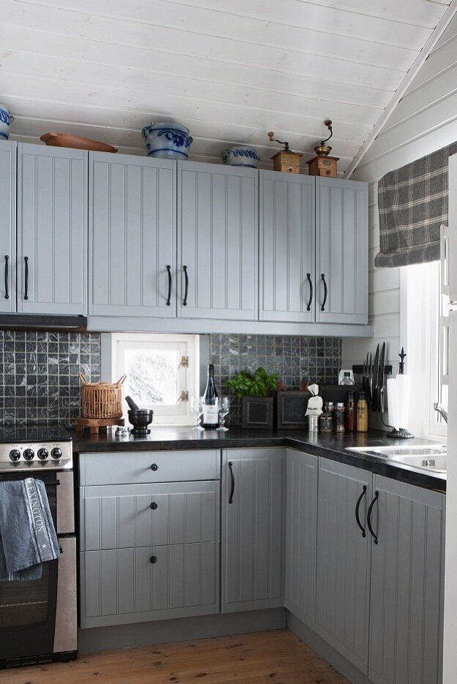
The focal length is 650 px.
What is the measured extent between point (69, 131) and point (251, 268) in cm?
117

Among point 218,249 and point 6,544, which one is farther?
point 218,249

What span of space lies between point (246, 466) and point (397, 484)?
0.99 m

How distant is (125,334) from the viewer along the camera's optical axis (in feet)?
11.6

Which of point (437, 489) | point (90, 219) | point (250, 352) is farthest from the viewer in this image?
point (250, 352)

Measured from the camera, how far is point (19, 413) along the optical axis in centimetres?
332

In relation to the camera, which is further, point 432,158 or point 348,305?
point 348,305

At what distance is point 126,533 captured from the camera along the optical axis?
2922 mm

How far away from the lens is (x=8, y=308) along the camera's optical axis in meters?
2.97

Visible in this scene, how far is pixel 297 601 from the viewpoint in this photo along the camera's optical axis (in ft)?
9.91

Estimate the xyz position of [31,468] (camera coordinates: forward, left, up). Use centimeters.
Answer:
(277, 85, -55)

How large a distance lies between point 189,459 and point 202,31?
6.33 ft

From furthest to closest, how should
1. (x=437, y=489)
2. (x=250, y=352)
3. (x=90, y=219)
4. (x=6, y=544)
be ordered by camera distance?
(x=250, y=352)
(x=90, y=219)
(x=6, y=544)
(x=437, y=489)

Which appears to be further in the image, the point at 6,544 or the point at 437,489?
the point at 6,544

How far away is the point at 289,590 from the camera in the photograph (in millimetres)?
3101

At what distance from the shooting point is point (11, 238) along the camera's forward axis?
9.79 feet

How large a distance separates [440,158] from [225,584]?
222 centimetres

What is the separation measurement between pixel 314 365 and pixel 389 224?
0.95 meters

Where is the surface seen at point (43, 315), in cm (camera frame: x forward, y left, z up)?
(303, 87, 12)

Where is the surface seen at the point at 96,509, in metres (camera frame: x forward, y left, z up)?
(2.88, 0.59, -0.75)

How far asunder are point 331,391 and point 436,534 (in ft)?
4.97

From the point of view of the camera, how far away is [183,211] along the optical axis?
3255 mm

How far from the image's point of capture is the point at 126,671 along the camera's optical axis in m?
2.74
